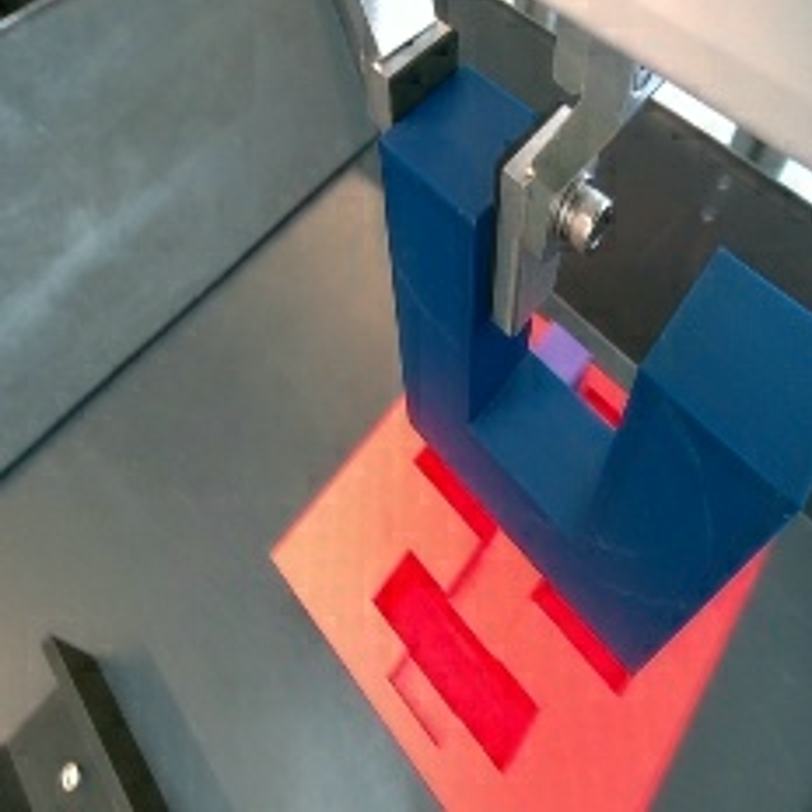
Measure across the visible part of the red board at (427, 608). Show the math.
Actual size ~ 25.4 cm
Edge pixels: (280, 546), (689, 720)
Size in the image = sqrt((689 - 280)**2 + (720 - 546)**2) = 444 px
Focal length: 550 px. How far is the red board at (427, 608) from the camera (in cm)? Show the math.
Depth = focal length * actual size / size in the image = 550 * 25.4 / 444 = 31.5 cm
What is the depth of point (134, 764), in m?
0.331
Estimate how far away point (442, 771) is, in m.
0.296
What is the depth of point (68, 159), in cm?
44.6
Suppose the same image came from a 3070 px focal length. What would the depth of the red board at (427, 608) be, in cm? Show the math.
Depth = focal length * actual size / size in the image = 3070 * 25.4 / 444 = 175.6 cm
